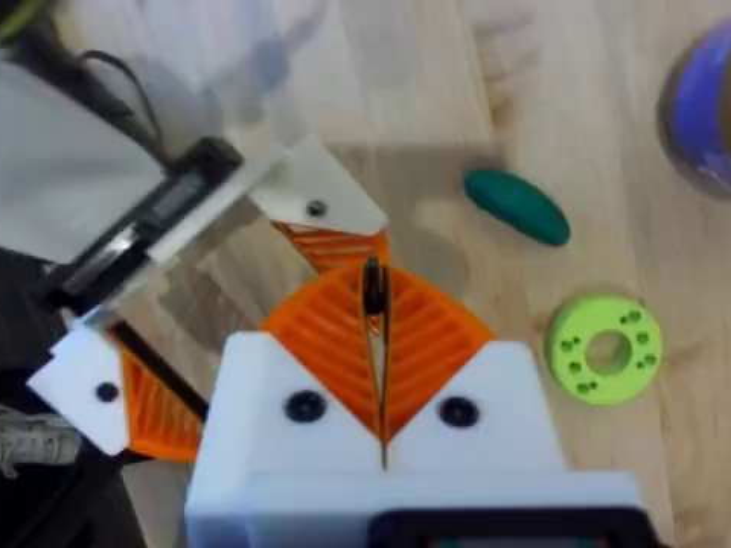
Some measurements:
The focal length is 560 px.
Quick one: depth of the bucket located at (710, 107) in millimetres? Digits only.
Answer:
345
How far into the scene is the vegetable located at (515, 206), counting from the camera in millimetres? Digits only.
Answer:
400
How far from the camera would you say pixel (542, 215) is in millimetres? Digits only.
Answer:
402
Give the 3D distance separating the bucket located at (710, 107) and pixel (673, 32). In millimetres, please. Digits only.
Answer:
97
Can you tell if pixel (236, 461) is closer to the camera than pixel (501, 315)? Yes or no?
Answer:
Yes.
